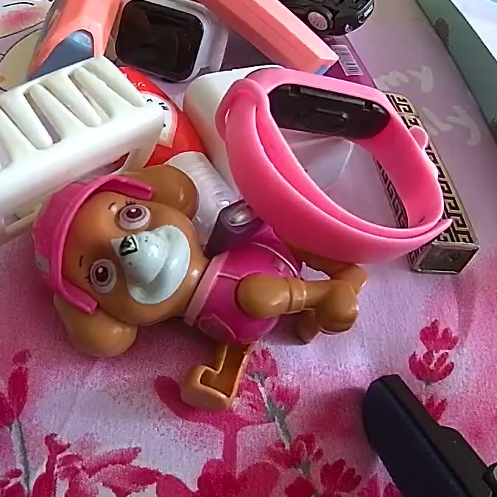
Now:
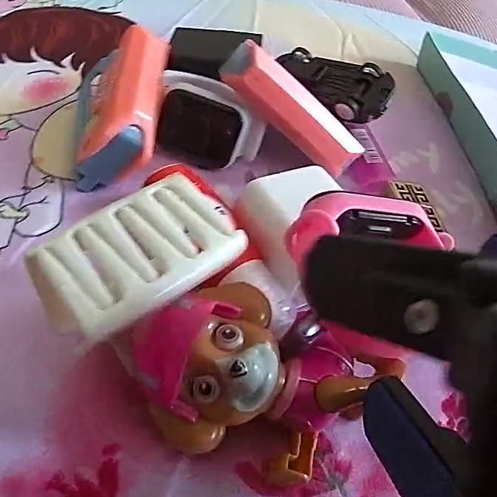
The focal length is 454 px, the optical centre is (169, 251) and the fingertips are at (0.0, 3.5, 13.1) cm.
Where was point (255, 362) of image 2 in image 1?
[152, 241]
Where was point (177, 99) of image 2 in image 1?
[141, 14]
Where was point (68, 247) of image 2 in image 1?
out of view
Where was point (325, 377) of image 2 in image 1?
[252, 274]
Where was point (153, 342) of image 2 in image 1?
[47, 219]
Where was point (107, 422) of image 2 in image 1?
[23, 328]
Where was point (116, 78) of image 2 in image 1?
out of view
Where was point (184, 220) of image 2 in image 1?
[95, 94]
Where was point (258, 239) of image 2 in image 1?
[201, 132]
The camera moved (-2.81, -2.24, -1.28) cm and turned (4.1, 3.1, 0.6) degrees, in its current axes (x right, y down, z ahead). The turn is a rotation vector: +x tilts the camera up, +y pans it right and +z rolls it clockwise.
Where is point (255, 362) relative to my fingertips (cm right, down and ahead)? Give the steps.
Same point in image 1: (152, 241)
Lens distortion: small
Without the rotation = (152, 241) rotated by (-4.1, -3.1, -0.6) degrees = (127, 274)
Parallax in x = 127 - 255 = -128 px
Pixels from centre = 127 - 169 = -42 px
Depth = (focal length * move right - pixels from centre * move ahead) / parallax = (454 * (-2.81) - (-42) * (-1.28)) / (-128) = (-1275.74 - 53.76) / (-128) = -1329.5 / (-128) = 10.4 cm
Right of the camera = (x - centre x) * depth / focal length = (255 - 169) * 10.4 / 454 = 2.0 cm
Down from the camera = (y - centre y) * depth / focal length = (362 - 251) * 10.4 / 454 = 2.5 cm
From the fingertips = (right, down, depth) - fingertips = (2.0, 2.5, 10.4) - (0.0, 3.5, 13.1) = (2.0, -1.0, -2.7) cm
Would closing now pinch that exact spot? maybe
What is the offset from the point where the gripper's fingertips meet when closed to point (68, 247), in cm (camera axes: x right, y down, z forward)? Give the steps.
Same point in image 1: out of view, so can't triangulate
Depth by eye ~ 11.1 cm
Right of the camera = (x - centre x) * depth / focal length = (68 - 169) * 11.1 / 454 = -2.5 cm
Down from the camera = (y - centre y) * depth / focal length = (247 - 251) * 11.1 / 454 = -0.1 cm
From the fingertips = (right, down, depth) - fingertips = (-2.5, -0.1, 11.1) - (0.0, 3.5, 13.1) = (-2.5, -3.6, -2.0) cm
Would closing now pinch that exact spot? no
